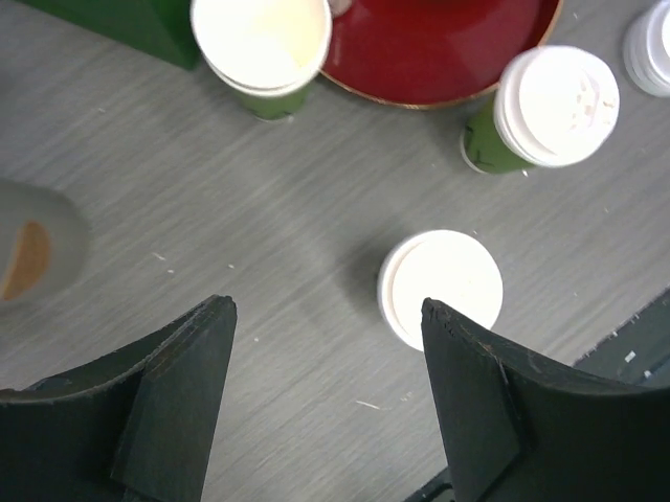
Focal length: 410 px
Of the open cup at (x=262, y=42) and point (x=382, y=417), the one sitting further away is point (x=382, y=417).
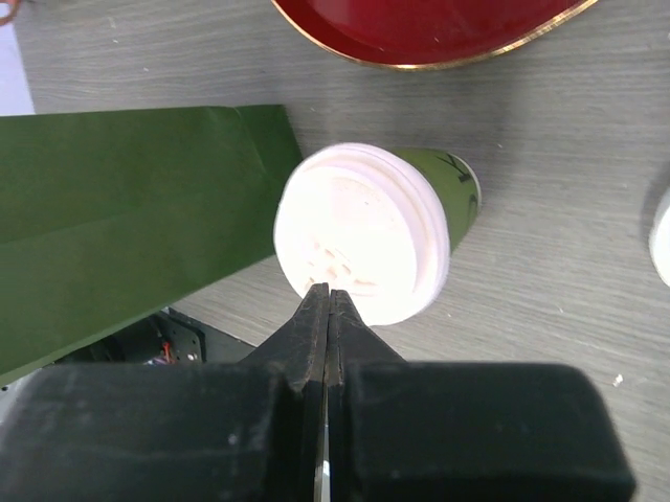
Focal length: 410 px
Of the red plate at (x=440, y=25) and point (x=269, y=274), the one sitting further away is point (x=269, y=274).
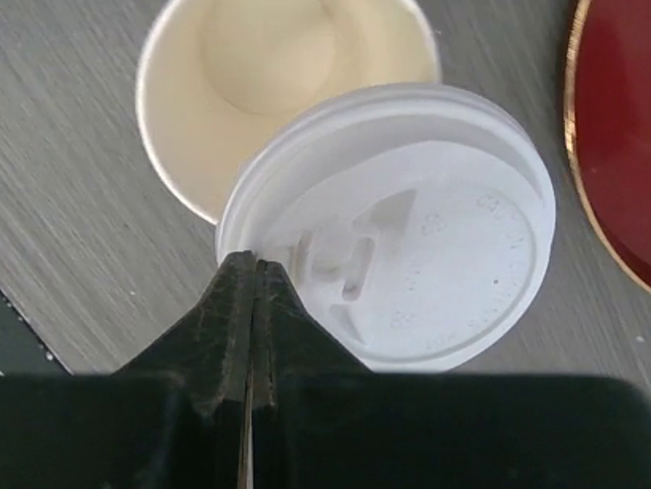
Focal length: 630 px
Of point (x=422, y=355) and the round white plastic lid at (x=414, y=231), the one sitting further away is point (x=422, y=355).
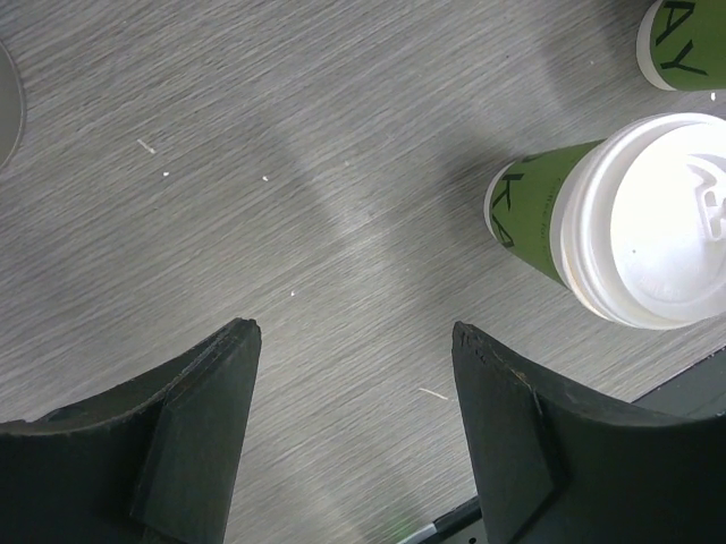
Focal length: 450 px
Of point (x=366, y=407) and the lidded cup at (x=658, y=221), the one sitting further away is point (x=366, y=407).
